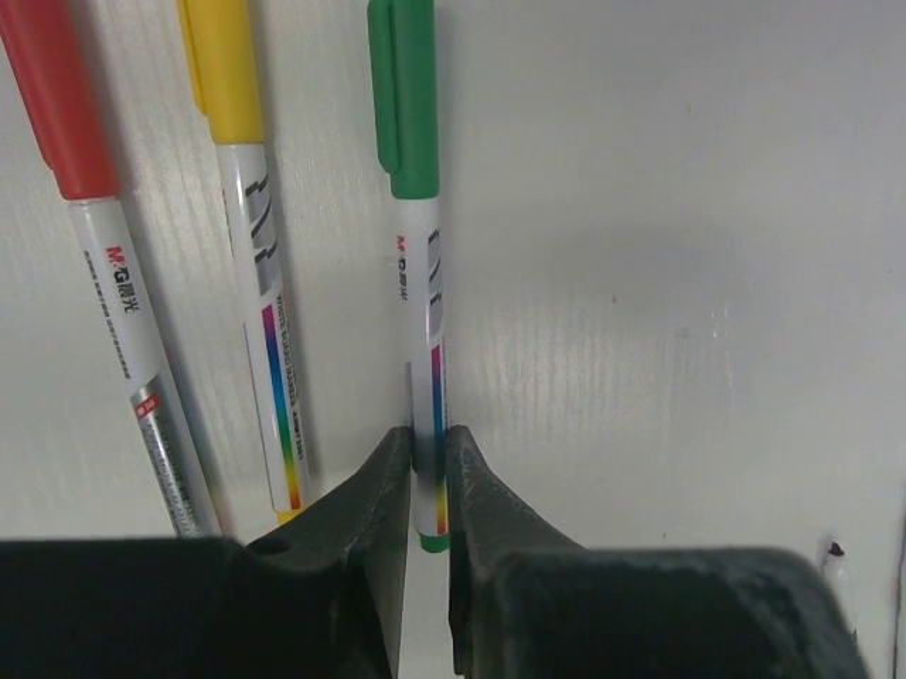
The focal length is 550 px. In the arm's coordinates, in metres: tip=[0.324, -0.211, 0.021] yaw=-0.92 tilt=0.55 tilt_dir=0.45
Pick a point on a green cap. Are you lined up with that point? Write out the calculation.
Green cap: pixel (401, 24)
Going straight down, the gripper lands at: (429, 436)
Gap right in the picture: about -0.005 m
Gap up in the picture: about 0.097 m
Picture right, in the arm's axes = (cos(yaw), sin(yaw)) = (cos(-0.92), sin(-0.92)) = (0.606, -0.796)
Picture up, in the arm's axes = (-sin(yaw), cos(yaw)) = (0.796, 0.606)
Move = gap right * picture right + gap up * picture up = -0.005 * (0.606, -0.796) + 0.097 * (0.796, 0.606) = (0.074, 0.063) m
Goal = tip + move = (0.324, -0.211) + (0.074, 0.063) = (0.398, -0.148) m
Distance to move = sqrt(0.074^2 + 0.063^2) = 0.097 m
Lined up (within 0.02 m)? 0.097 >= 0.02, so no
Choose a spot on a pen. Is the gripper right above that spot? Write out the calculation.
Pen: pixel (38, 34)
Going straight down, the gripper lands at: (429, 436)
Gap right in the picture: about -0.074 m
Gap up in the picture: about 0.093 m
Picture right, in the arm's axes = (cos(yaw), sin(yaw)) = (cos(-0.92), sin(-0.92)) = (0.606, -0.796)
Picture up, in the arm's axes = (-sin(yaw), cos(yaw)) = (0.796, 0.606)
Move = gap right * picture right + gap up * picture up = -0.074 * (0.606, -0.796) + 0.093 * (0.796, 0.606) = (0.029, 0.115) m
Goal = tip + move = (0.324, -0.211) + (0.029, 0.115) = (0.353, -0.096) m
Distance to move = sqrt(0.029^2 + 0.115^2) = 0.119 m
Lined up (within 0.02 m)? 0.119 >= 0.02, so no
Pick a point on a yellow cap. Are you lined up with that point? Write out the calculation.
Yellow cap: pixel (215, 24)
Going straight down, the gripper lands at: (429, 436)
Gap right in the picture: about -0.042 m
Gap up in the picture: about 0.096 m
Picture right, in the arm's axes = (cos(yaw), sin(yaw)) = (cos(-0.92), sin(-0.92)) = (0.606, -0.796)
Picture up, in the arm's axes = (-sin(yaw), cos(yaw)) = (0.796, 0.606)
Move = gap right * picture right + gap up * picture up = -0.042 * (0.606, -0.796) + 0.096 * (0.796, 0.606) = (0.051, 0.092) m
Goal = tip + move = (0.324, -0.211) + (0.051, 0.092) = (0.375, -0.119) m
Distance to move = sqrt(0.051^2 + 0.092^2) = 0.105 m
Lined up (within 0.02 m)? 0.105 >= 0.02, so no
